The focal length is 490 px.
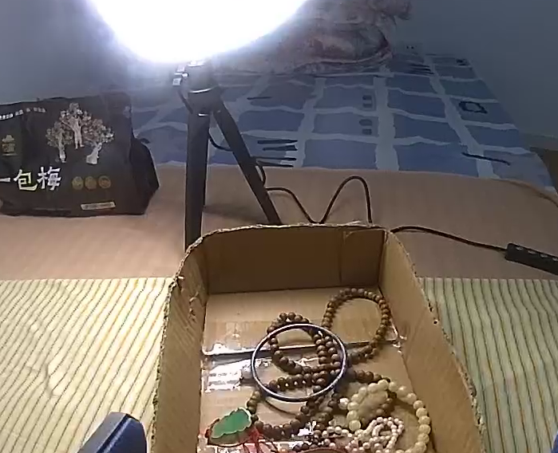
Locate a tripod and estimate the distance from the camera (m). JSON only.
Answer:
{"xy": [201, 167], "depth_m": 0.475}

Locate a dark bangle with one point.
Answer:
[298, 364]

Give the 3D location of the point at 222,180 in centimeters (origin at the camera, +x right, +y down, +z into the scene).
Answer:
(-7.7, -6.2, 66.0)

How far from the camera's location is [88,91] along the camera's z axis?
118.9cm

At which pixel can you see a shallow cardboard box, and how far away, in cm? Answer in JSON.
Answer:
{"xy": [181, 359], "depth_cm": 32.3}

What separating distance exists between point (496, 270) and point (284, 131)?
0.49 meters

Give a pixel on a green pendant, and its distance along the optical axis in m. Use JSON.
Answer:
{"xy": [233, 427], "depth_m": 0.307}

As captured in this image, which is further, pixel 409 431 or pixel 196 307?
pixel 196 307

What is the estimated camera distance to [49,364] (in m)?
0.37

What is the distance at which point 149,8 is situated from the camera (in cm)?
41.5

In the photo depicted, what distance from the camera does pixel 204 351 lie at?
0.37 metres

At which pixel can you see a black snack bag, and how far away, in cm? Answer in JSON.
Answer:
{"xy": [65, 159], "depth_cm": 56.9}

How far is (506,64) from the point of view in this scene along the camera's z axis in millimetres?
1539

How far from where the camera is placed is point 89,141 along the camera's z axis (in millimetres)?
558

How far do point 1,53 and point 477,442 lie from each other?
1.02 meters

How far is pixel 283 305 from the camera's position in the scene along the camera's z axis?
16.50 inches

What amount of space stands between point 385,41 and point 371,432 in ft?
3.44

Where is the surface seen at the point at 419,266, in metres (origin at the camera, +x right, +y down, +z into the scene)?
(0.139, 0.039, 0.472)

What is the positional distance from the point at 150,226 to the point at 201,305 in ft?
0.63

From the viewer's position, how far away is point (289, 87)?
1103 millimetres

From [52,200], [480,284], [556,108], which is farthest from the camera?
[556,108]

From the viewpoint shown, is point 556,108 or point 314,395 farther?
point 556,108
